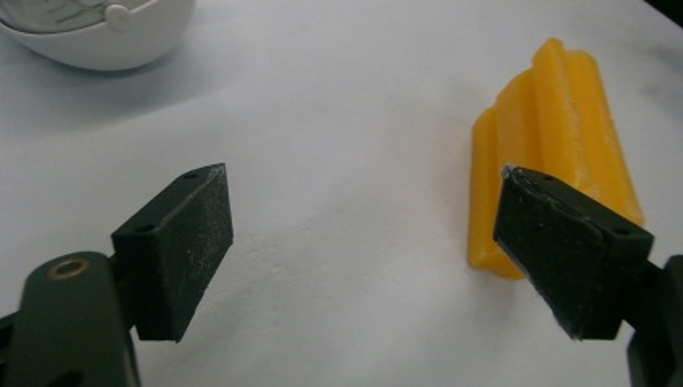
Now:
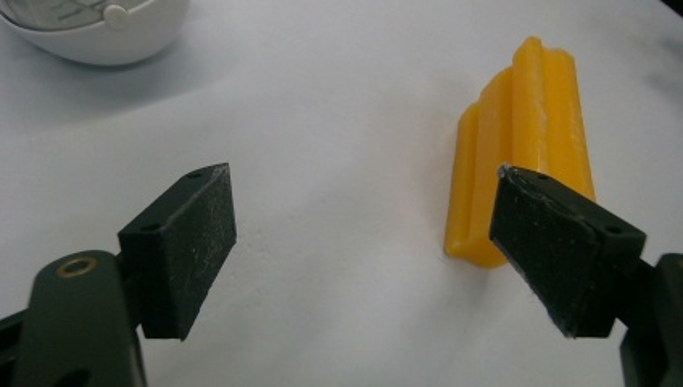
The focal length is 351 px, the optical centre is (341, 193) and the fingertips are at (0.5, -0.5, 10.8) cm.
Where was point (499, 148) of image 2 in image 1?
[525, 152]
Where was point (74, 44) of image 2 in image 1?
[73, 47]
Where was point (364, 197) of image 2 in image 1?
[381, 206]
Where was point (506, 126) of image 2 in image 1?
[532, 129]
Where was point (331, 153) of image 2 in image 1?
[343, 161]
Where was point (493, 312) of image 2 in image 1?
[522, 326]
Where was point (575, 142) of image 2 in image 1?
[610, 144]
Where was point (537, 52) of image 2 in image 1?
[559, 53]
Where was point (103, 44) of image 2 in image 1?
[104, 47]
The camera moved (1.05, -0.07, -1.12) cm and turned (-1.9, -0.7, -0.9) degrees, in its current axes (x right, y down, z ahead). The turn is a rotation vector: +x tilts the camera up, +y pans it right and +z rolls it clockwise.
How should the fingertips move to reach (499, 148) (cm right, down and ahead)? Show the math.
In image 1: (525, 152)
Lens distortion: small
Corrected for the turn = (525, 152) rotated by (1.9, 0.7, 0.9) degrees = (532, 143)
Shift in x = 532 − 499 = 33 px
Pixels from centre = 532 − 341 = 191 px
Depth = (focal length × move right − pixels from centre × move ahead) ÷ shift = (351 × 1.05 − 191 × (-1.12)) ÷ 33 = (368.55 − (-213.92)) ÷ 33 = 582.47 ÷ 33 = 17.7 cm
Right of the camera = (x − centre x) × depth ÷ focal length = (499 − 341) × 17.7 ÷ 351 = 8.0 cm
Down from the camera = (y − centre y) × depth ÷ focal length = (148 − 193) × 17.7 ÷ 351 = -2.3 cm
Offset = (right, down, depth) − fingertips = (8.0, -2.3, 17.7) − (0.5, -0.5, 10.8) = (7.5, -1.8, 6.9) cm
Would the fingertips close on that exact spot? no
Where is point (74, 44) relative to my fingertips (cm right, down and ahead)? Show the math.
In image 1: (73, 47)
Lens distortion: small
Corrected for the turn = (73, 47) rotated by (1.9, 0.7, 0.9) degrees = (78, 30)
Shift in y = 30 − 44 = -14 px
Pixels from centre = 30 − 193 = -163 px
Depth = (focal length × move down − pixels from centre × move ahead) ÷ shift = (351 × (-0.07) − (-163) × (-1.12)) ÷ (-14) = (-24.57 − 182.56) ÷ (-14) = -207.13 ÷ (-14) = 14.8 cm
Right of the camera ≈ -11.4 cm
Down from the camera ≈ -6.4 cm
Offset = (right, down, depth) − fingertips = (-11.4, -6.4, 14.8) − (0.5, -0.5, 10.8) = (-11.9, -5.9, 4.0) cm
Would the fingertips close on that exact spot? no
